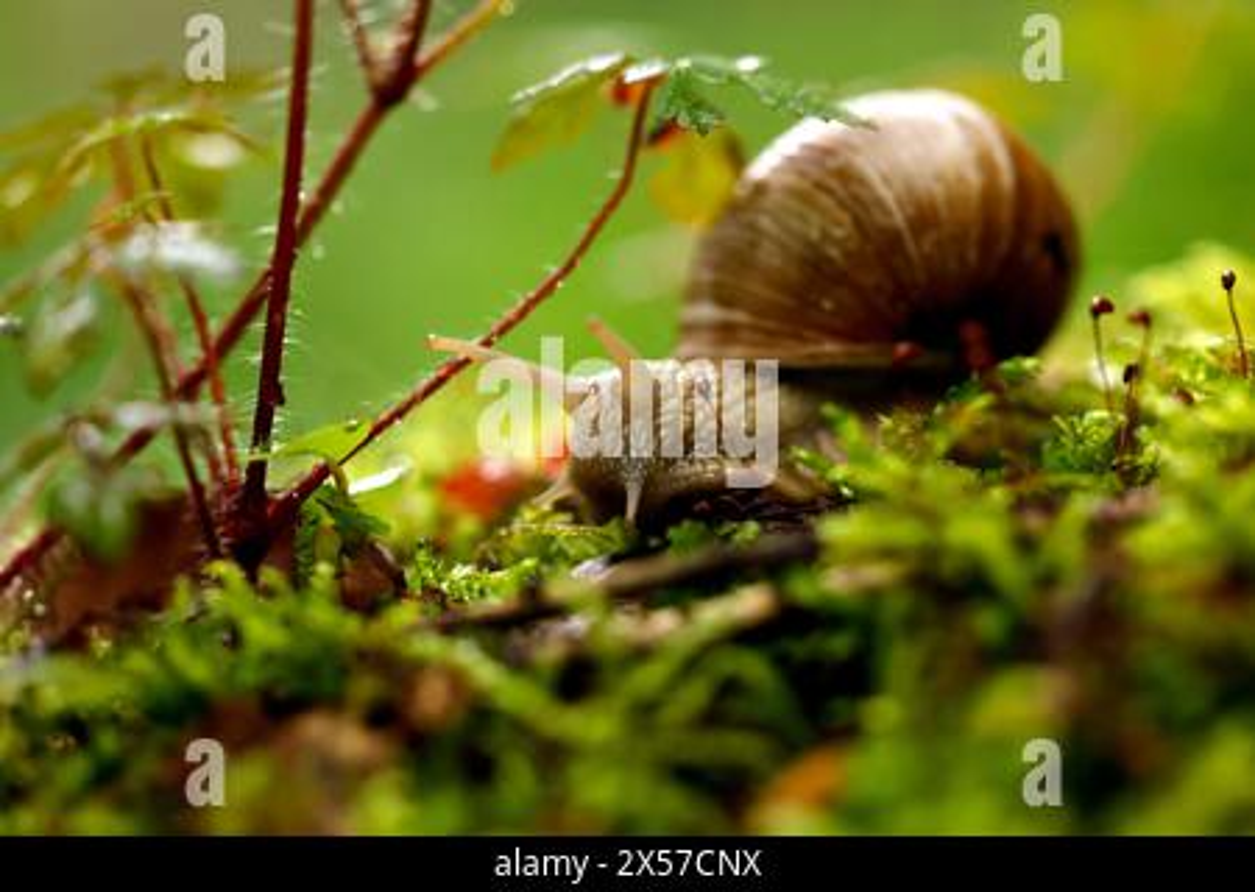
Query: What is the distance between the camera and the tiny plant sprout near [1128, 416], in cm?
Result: ~19.7 cm.
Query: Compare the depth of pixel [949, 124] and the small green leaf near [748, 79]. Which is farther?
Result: Pixel [949, 124].
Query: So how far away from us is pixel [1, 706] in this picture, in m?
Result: ~0.173 m.
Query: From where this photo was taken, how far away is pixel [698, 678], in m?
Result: ~0.154 m.
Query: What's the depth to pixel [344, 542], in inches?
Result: ~7.7 in.
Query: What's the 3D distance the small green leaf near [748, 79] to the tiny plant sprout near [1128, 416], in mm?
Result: ~46 mm.
